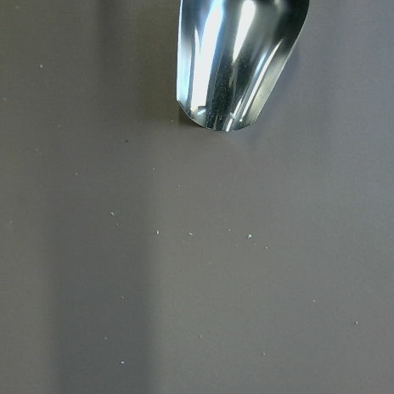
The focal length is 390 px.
What depth does the camera see the metal scoop at (237, 54) at (meters)? Format: JSON
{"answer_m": 0.316}
What depth does the camera see pixel (206, 367) at (meters)? Format: JSON
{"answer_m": 0.349}
Pixel (265, 249) is how far from the camera (meters)? Format: JSON
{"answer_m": 0.343}
Say the depth of pixel (55, 84). Use meters. Format: JSON
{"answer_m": 0.341}
What depth does the camera see pixel (200, 331) at (meters)? Format: JSON
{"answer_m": 0.348}
distance camera pixel (87, 63)
Use meters. Format: JSON
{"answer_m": 0.339}
What distance is pixel (222, 94) from the camera at (meters)? Format: JSON
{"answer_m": 0.322}
